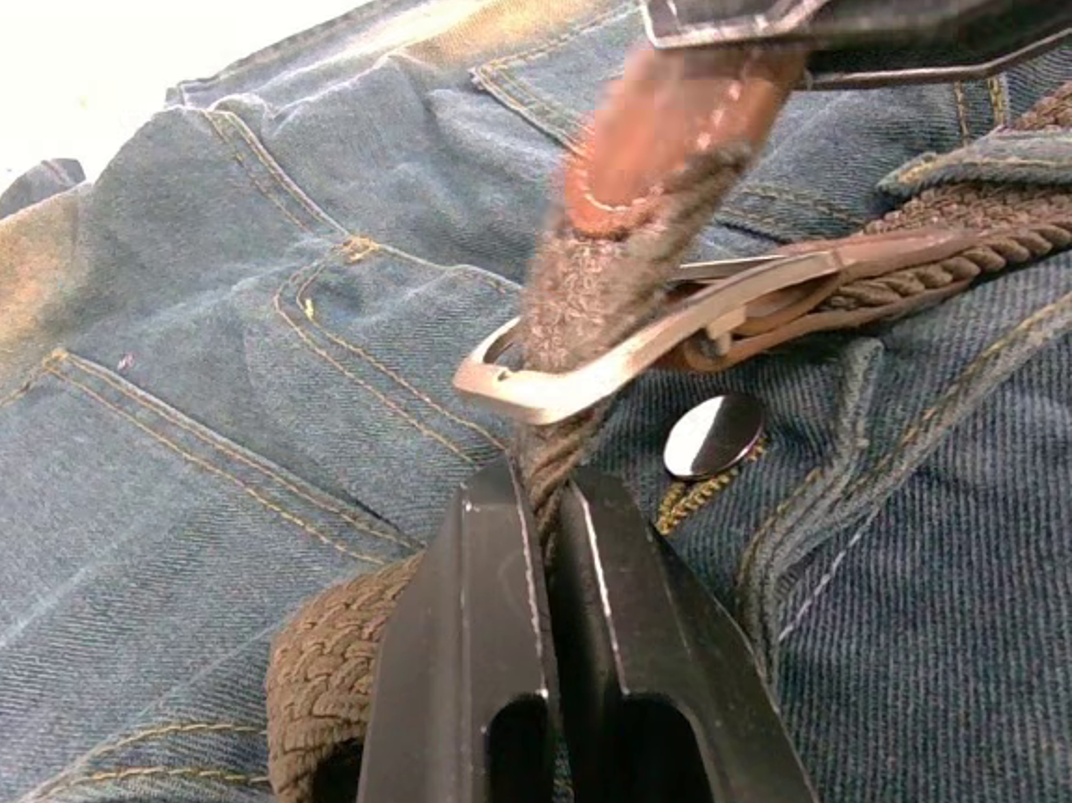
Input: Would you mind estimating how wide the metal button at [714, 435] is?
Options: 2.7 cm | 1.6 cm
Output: 1.6 cm
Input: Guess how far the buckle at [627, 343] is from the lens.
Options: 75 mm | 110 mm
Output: 75 mm
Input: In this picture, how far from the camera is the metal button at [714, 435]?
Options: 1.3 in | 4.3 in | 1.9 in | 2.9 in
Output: 4.3 in
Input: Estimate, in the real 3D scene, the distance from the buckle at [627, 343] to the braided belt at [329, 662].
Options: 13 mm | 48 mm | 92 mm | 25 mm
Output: 48 mm
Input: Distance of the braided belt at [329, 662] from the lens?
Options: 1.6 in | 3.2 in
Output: 3.2 in
